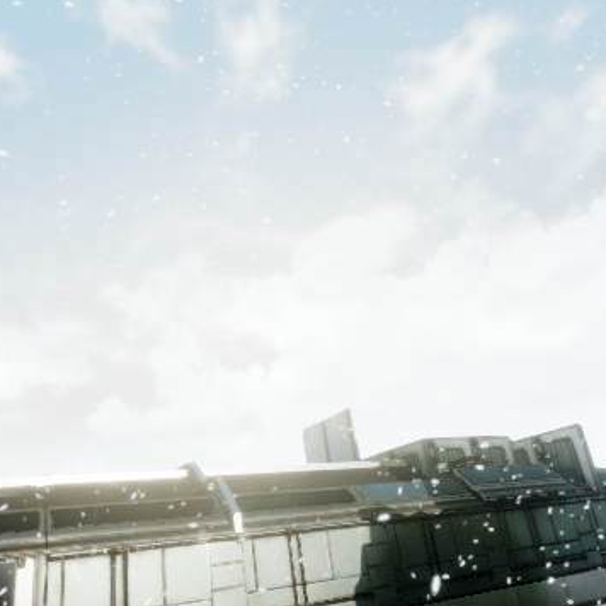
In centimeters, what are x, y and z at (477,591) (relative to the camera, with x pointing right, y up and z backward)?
(410, -701, -1286)

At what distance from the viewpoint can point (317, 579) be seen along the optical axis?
36.4 ft

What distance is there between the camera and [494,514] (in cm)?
1413

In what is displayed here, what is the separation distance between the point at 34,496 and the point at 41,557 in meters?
2.73

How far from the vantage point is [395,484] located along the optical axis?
47.3 feet

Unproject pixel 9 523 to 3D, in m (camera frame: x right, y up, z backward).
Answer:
(-7.59, -5.85, -13.37)

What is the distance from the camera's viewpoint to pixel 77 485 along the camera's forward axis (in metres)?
12.1

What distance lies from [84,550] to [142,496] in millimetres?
2852

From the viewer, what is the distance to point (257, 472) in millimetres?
14785

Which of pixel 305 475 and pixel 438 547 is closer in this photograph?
pixel 438 547

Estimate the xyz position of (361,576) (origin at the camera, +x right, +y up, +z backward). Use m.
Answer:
(1.24, -6.06, -11.60)

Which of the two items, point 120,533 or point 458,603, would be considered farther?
point 458,603

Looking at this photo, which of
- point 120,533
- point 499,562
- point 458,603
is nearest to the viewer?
point 120,533

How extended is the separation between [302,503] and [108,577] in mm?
9287

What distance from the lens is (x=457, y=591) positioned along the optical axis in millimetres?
12597

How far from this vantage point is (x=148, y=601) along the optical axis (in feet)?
30.8

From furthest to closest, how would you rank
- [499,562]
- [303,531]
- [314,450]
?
[314,450] → [499,562] → [303,531]

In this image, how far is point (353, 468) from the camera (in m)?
16.0

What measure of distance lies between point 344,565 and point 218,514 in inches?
115

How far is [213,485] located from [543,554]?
353 inches

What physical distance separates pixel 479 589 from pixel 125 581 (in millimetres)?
8391

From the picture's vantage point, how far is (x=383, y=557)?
39.6 feet

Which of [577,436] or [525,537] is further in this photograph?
[577,436]
